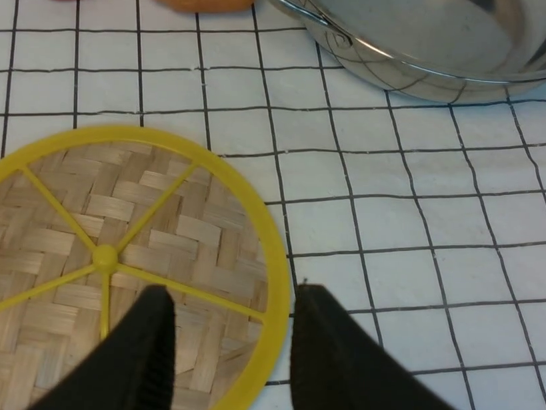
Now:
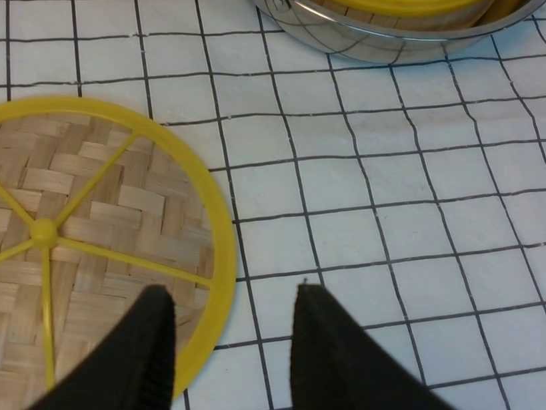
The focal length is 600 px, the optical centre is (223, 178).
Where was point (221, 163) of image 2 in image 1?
[277, 197]
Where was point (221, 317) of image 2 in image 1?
[273, 352]
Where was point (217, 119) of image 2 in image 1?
[273, 153]
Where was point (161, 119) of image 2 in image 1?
[219, 151]
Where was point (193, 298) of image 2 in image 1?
[245, 332]
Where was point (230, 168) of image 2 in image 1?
[285, 202]
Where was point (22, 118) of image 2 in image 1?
[87, 145]
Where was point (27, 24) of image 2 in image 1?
[95, 54]
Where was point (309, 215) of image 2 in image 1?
[364, 253]
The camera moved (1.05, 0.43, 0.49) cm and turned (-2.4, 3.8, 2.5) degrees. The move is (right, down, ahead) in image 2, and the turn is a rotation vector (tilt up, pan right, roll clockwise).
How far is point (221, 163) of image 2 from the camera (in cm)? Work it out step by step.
Match in image 1: (277, 197)
Lens distortion: small
Corrected for the turn = (277, 197) rotated by (2.4, -3.8, -2.5) degrees = (237, 170)
Disparity in x = 237 - 221 = 16 px
Pixels from centre = 237 - 223 = 14 px
Depth = (focal length × move right - pixels from centre × move ahead) / disparity = (600 × 1.05 - 14 × 0.49) / 16 = (630 - 6.86) / 16 = 623.14 / 16 = 38.9 cm
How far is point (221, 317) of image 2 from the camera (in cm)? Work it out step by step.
Match in image 1: (273, 352)
Lens distortion: small
Corrected for the turn = (273, 352) rotated by (2.4, -3.8, -2.5) degrees = (240, 323)
Disparity in x = 240 - 221 = 19 px
Pixels from centre = 240 - 223 = 17 px
Depth = (focal length × move right - pixels from centre × move ahead) / disparity = (600 × 1.05 - 17 × 0.49) / 19 = (630 - 8.33) / 19 = 621.67 / 19 = 32.7 cm
